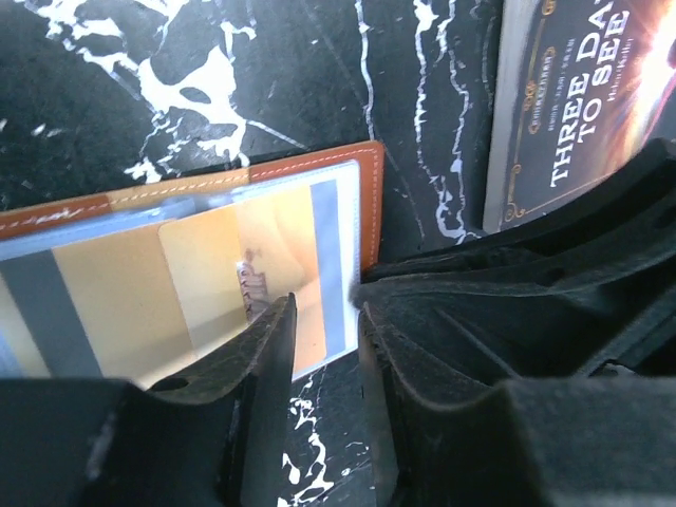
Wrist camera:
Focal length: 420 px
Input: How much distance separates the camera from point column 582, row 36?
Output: 0.191 metres.
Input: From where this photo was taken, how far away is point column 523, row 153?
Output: 0.208 metres.
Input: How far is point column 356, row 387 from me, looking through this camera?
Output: 0.229 metres.
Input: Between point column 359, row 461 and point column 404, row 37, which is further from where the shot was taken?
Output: Point column 359, row 461.
